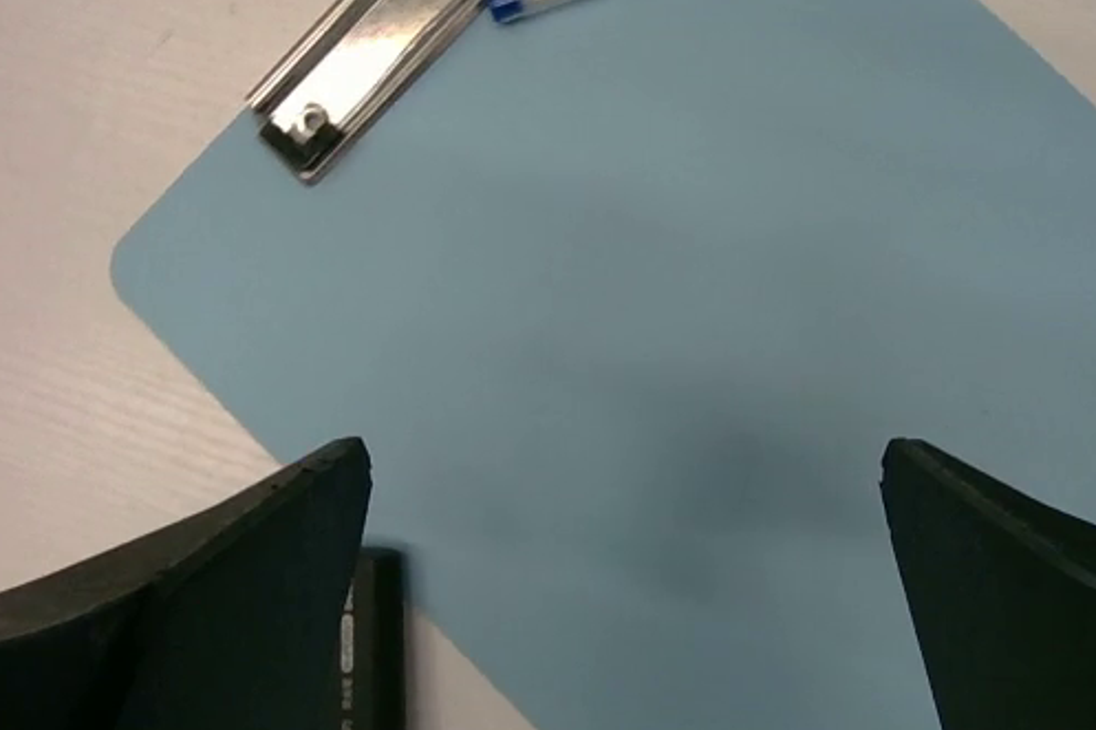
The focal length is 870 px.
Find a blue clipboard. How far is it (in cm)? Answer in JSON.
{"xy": [801, 345], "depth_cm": 22.3}
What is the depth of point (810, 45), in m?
0.225
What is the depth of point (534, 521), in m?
0.227
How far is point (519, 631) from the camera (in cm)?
22.6
